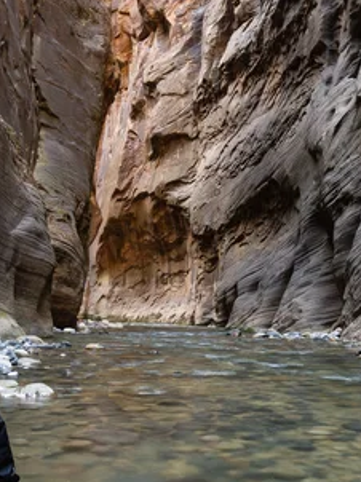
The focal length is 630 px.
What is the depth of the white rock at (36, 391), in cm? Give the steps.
Endpoints: (19, 391), (54, 391)
Real span ≈ 31.5 cm
Span in the image = 54 - 19 = 35 px
Distance = focal length × real span / span in the image = 630 × 31.5 / 35 = 567.0 cm
